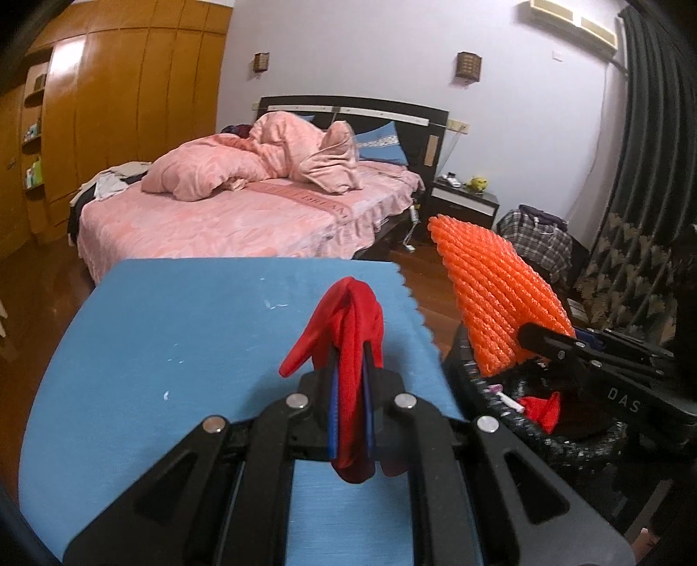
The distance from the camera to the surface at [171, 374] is 25 centimetres.
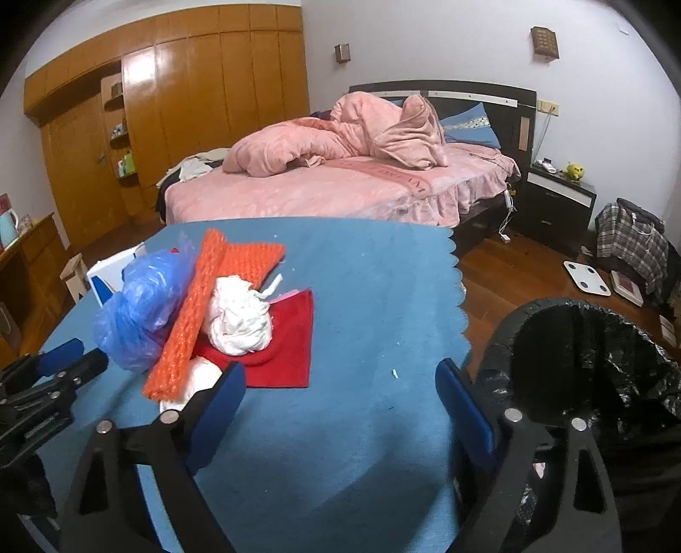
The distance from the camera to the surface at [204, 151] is 242 centimetres.
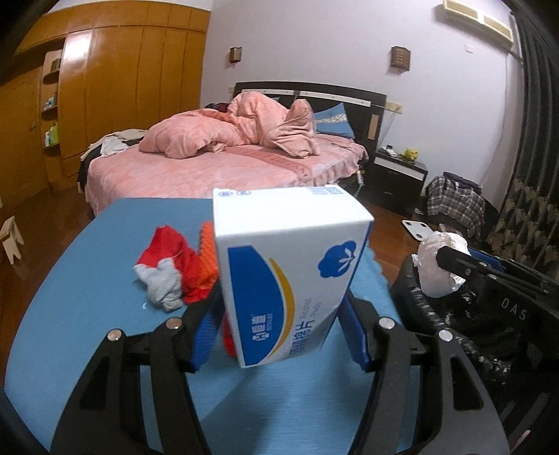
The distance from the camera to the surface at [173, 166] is 80 centimetres.
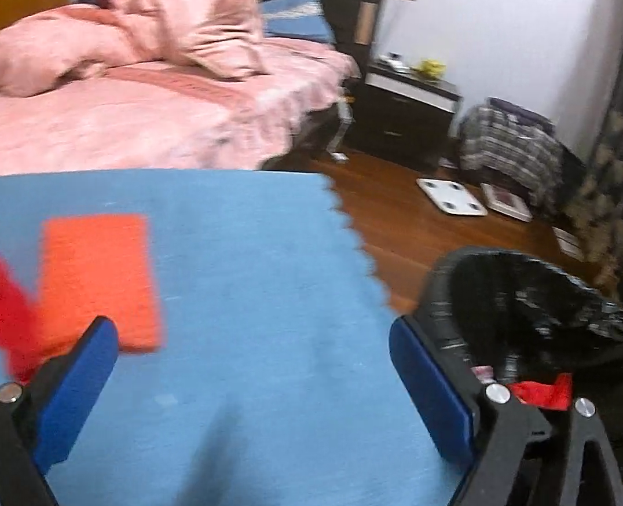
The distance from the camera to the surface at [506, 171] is 175 centimetres.
